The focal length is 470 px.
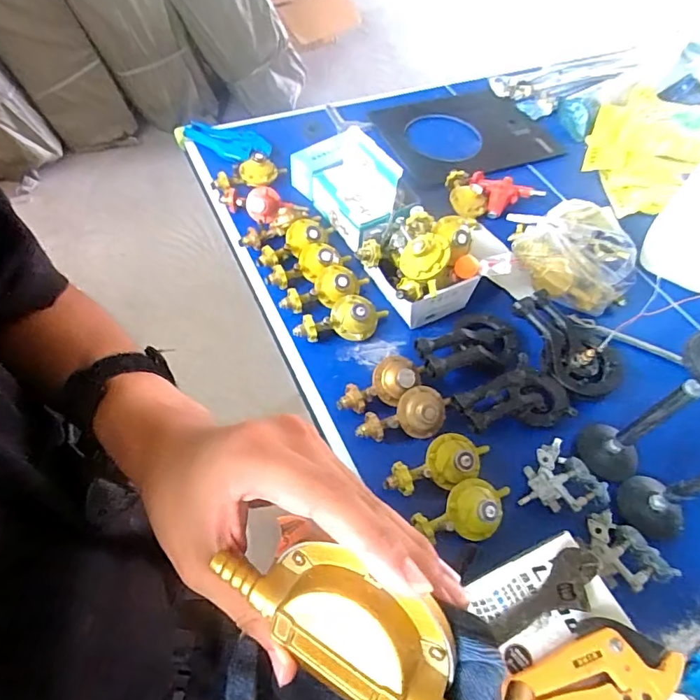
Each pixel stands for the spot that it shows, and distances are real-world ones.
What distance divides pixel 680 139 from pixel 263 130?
3.178 ft

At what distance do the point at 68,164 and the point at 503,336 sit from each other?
2.40 metres

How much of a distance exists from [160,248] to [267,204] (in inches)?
51.58

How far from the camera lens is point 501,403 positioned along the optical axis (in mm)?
747

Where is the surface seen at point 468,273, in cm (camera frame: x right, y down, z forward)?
(21.3, -13.6, 86.3)

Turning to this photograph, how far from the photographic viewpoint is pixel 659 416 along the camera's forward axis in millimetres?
686

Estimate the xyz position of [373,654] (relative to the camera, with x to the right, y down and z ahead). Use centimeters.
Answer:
(0.8, 11.2, 16.7)

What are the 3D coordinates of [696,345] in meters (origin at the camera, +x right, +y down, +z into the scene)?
(0.416, -0.004, 0.572)

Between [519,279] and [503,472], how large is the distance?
1.370 ft

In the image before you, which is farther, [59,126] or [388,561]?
[59,126]

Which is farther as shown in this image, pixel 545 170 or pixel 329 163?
pixel 545 170

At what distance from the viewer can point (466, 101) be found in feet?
4.57

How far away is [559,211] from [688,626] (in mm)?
762

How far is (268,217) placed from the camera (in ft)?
3.23

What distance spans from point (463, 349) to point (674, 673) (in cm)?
48.1

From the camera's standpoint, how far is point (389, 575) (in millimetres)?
162

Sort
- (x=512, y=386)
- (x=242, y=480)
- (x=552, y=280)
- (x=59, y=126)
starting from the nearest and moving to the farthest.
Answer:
(x=242, y=480) → (x=512, y=386) → (x=552, y=280) → (x=59, y=126)

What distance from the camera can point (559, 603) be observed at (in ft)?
1.69

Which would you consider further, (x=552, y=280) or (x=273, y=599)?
(x=552, y=280)

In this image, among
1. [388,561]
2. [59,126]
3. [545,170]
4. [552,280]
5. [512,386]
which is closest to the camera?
[388,561]

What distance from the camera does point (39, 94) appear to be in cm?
225.6

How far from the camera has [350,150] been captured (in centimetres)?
99.9

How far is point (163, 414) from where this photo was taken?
0.849 ft
